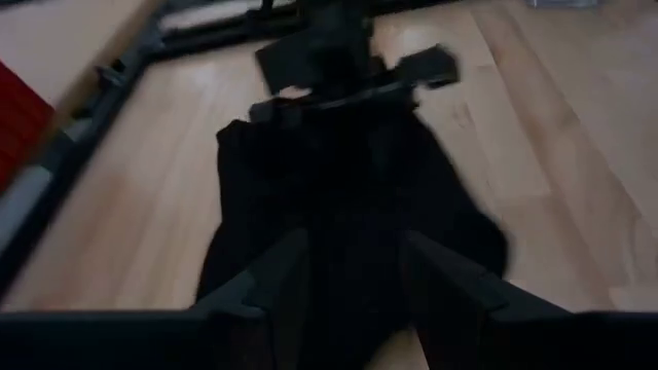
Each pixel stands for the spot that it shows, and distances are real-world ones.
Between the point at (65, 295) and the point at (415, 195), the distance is 0.35 m.
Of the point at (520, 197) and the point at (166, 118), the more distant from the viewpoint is the point at (166, 118).
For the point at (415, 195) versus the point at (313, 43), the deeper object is the point at (415, 195).
